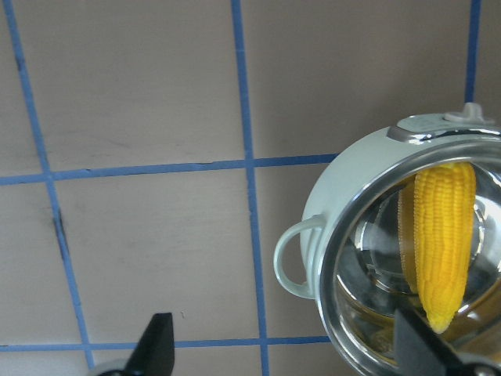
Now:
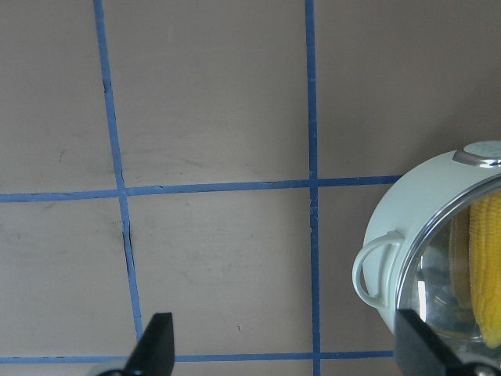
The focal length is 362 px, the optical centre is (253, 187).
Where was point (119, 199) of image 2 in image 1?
[46, 184]
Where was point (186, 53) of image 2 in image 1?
[102, 23]
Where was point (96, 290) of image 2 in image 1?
[32, 278]
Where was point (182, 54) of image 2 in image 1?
[98, 24]
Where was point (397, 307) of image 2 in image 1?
[321, 296]
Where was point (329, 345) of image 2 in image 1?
[276, 330]
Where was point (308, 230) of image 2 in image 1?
[247, 213]
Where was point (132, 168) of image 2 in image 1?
[56, 151]
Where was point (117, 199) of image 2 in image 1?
[43, 184]
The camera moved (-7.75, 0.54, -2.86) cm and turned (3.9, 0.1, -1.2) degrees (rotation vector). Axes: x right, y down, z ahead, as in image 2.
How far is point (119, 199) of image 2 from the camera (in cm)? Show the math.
Match in image 1: (46, 184)
Lens distortion: small
Corrected for the turn = (46, 184) rotated by (-3.9, -0.1, 1.2) degrees = (45, 204)
Parallax in x = 45 - 119 = -74 px
Pixels from centre = 45 - 253 = -208 px
Depth = (focal length · move right - pixels from centre · move ahead) / parallax = (362 · (-7.75) - (-208) · (-2.86)) / (-74) = (-2805.5 - 594.88) / (-74) = -3400.38 / (-74) = 46.0 cm
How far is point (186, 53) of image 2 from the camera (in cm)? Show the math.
Match in image 1: (102, 23)
Lens distortion: small
Corrected for the turn = (102, 23) rotated by (-3.9, -0.1, 1.2) degrees = (109, 49)
Parallax in x = 109 - 186 = -77 px
Pixels from centre = 109 - 253 = -144 px
Depth = (focal length · move right - pixels from centre · move ahead) / parallax = (362 · (-7.75) - (-144) · (-2.86)) / (-77) = (-2805.5 - 411.84) / (-77) = -3217.34 / (-77) = 41.8 cm
